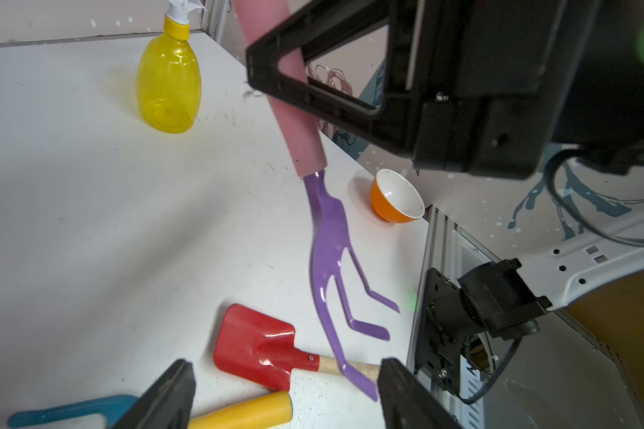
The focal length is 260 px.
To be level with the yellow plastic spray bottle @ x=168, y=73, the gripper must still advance 33.1 cm.
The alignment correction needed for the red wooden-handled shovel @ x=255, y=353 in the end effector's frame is 3.5 cm to the left and 15.4 cm down.
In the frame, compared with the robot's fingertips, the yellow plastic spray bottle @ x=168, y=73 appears higher.
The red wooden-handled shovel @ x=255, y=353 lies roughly 20.1 cm from the fingertips.
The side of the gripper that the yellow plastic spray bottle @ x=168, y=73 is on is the left.
